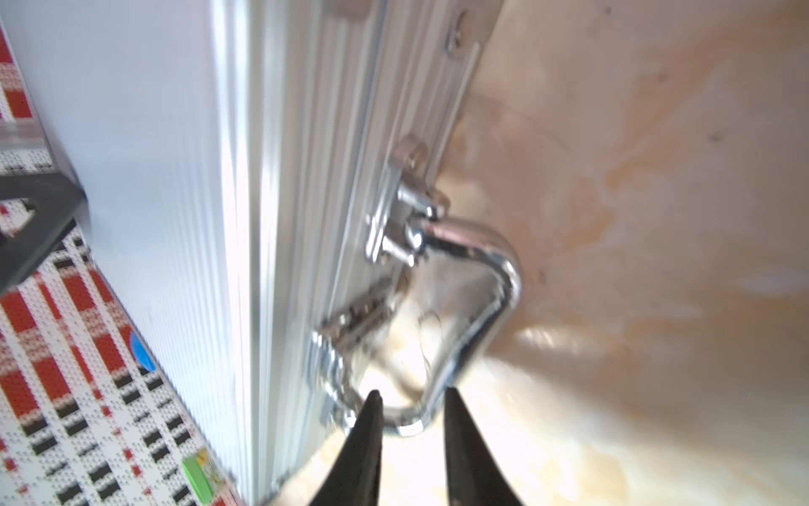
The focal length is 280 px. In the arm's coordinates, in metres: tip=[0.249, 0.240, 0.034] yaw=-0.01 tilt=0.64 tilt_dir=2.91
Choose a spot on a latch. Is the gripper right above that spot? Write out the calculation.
Latch: pixel (411, 227)
Spot straight below the gripper: (430, 381)
Error right in the image ≈ 0.001 m
Error up in the image ≈ 0.059 m
Image right, in the arm's axes = (cos(yaw), sin(yaw)) = (cos(-0.01), sin(-0.01)) = (1.000, -0.010)
Image up, in the arm's axes = (-sin(yaw), cos(yaw)) = (0.010, 1.000)
Move = error right × image right + error up × image up = 0.001 × (1.000, -0.010) + 0.059 × (0.010, 1.000) = (0.002, 0.059) m
New position = tip + move = (0.249, 0.240) + (0.002, 0.059) = (0.251, 0.299) m
Length of the move = √(0.002² + 0.059²) = 0.059 m
Lined up (within 0.02 m)? 0.059 ≥ 0.02, so no
